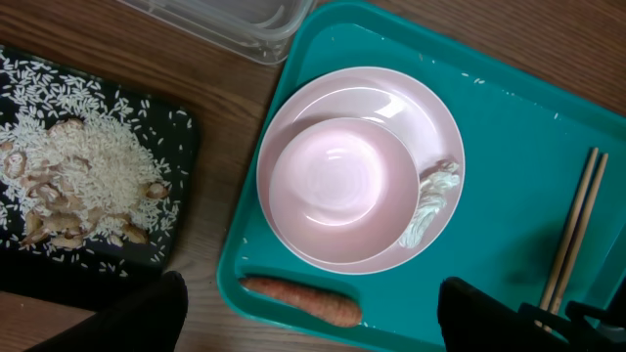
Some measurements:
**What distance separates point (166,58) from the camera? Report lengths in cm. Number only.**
26.3

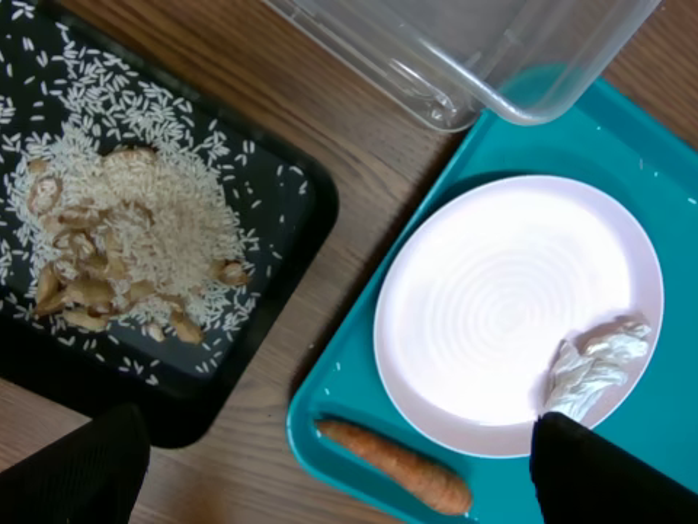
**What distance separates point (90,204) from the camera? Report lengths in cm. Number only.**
26.1

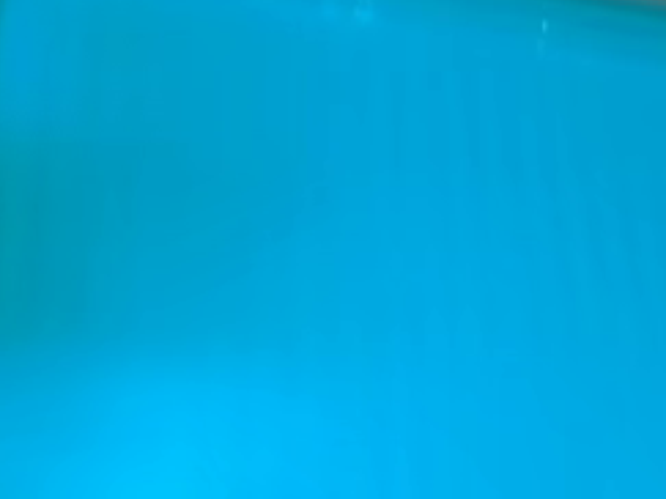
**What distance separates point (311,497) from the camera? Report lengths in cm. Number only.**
32.3

